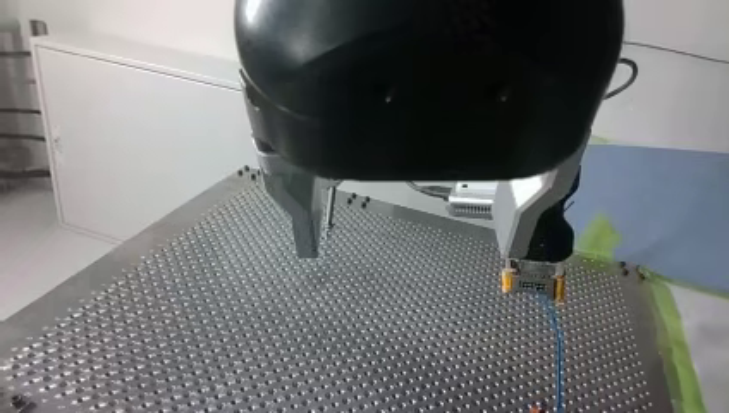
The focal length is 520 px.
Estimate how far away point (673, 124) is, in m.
1.380
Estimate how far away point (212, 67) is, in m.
1.713
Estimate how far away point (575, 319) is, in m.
0.797
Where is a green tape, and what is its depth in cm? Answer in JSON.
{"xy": [599, 241], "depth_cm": 100.9}
